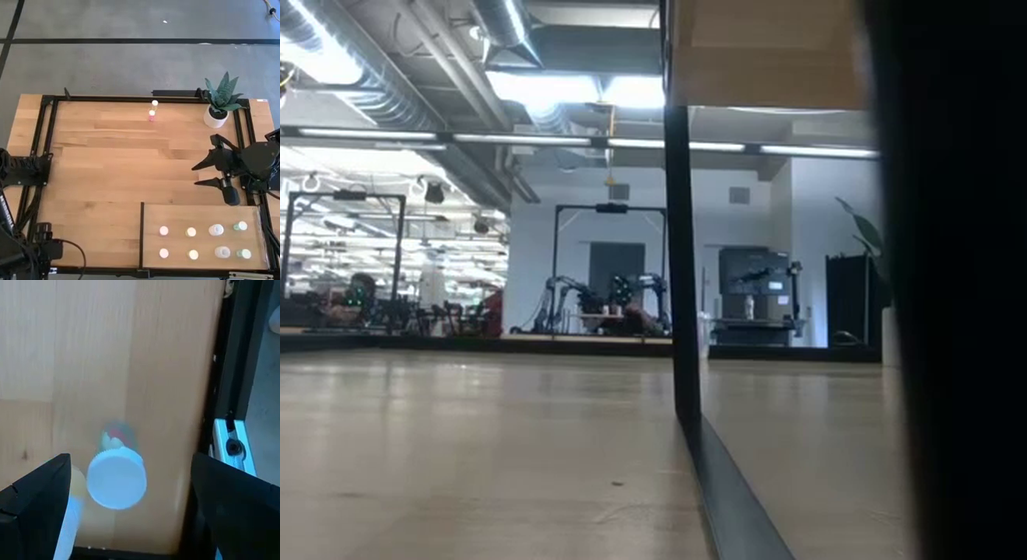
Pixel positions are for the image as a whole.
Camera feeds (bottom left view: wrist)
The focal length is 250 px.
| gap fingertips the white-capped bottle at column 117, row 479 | 1 cm |
